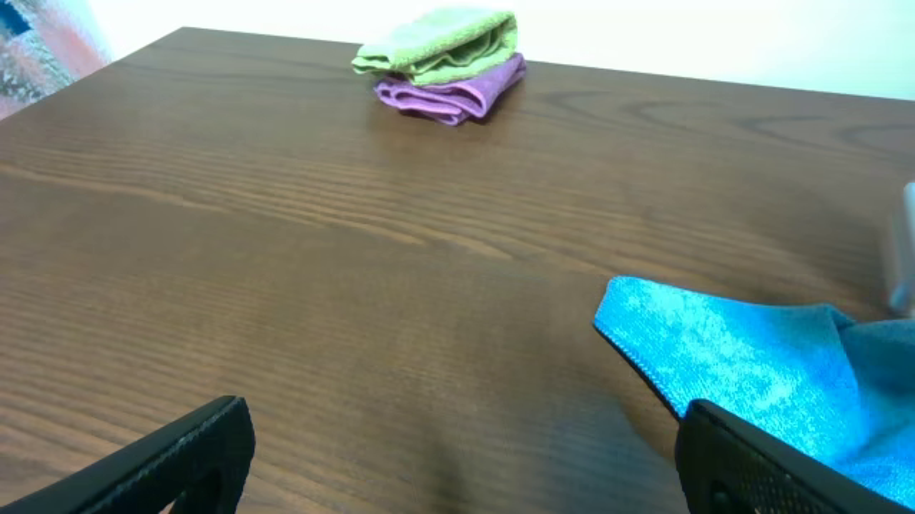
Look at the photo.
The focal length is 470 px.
Gripper needs to face the purple cloth at pixel <449, 102>. What's the shift across and up/down?
1 centimeter left and 1 centimeter up

The distance from the gripper fingertips to the blue cloth at pixel <808, 371> is what?
[A] 47 centimeters [B] 91 centimeters [C] 24 centimeters
[C]

How far is the purple cloth at pixel <449, 102> from where the picture was taken?
[A] 21 centimeters [B] 10 centimeters [C] 44 centimeters [D] 5 centimeters
[C]

